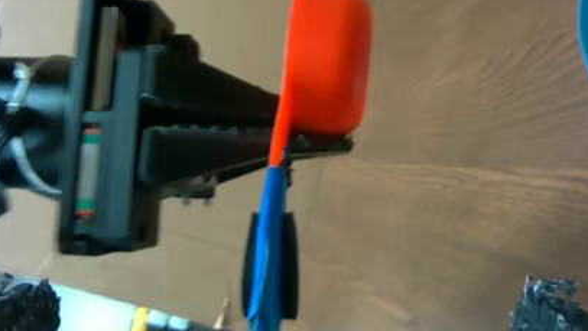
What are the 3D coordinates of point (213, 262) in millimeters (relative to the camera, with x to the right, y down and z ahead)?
(-158, 188, 927)

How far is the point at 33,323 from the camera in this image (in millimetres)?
87

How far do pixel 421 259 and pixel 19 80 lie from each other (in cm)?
43.7

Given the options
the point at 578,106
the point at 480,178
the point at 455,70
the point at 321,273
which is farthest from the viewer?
the point at 321,273

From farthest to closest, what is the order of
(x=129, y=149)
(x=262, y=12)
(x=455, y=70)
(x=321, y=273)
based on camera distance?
(x=262, y=12) > (x=321, y=273) > (x=455, y=70) > (x=129, y=149)

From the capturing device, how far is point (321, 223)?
87.2cm

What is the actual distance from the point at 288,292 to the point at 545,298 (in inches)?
2.33

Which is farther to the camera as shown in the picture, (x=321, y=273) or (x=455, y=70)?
(x=321, y=273)

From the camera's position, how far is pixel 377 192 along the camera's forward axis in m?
0.670

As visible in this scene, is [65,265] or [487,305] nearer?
[487,305]

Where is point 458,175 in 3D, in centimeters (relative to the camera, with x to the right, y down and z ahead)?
(17.1, 1.0, 49.1)

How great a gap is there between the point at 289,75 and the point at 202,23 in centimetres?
78.2

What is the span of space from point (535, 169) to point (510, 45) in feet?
0.479

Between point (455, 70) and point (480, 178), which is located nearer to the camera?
point (480, 178)

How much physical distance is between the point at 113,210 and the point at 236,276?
0.808 metres

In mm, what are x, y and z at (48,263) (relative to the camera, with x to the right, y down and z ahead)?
(-429, 171, 823)

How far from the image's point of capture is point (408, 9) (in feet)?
2.486

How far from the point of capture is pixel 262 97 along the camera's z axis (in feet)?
0.570

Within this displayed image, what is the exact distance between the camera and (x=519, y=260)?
377mm

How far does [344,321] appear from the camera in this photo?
657 millimetres

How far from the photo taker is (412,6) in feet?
2.432

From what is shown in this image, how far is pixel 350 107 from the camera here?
168 mm
